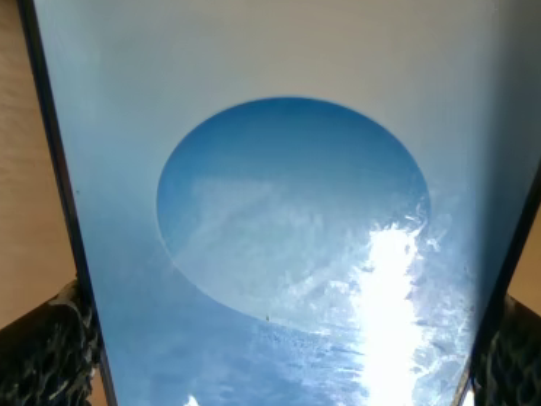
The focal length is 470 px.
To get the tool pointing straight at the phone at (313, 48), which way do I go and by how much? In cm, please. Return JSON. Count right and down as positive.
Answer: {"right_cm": 0.4, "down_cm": -5.7}
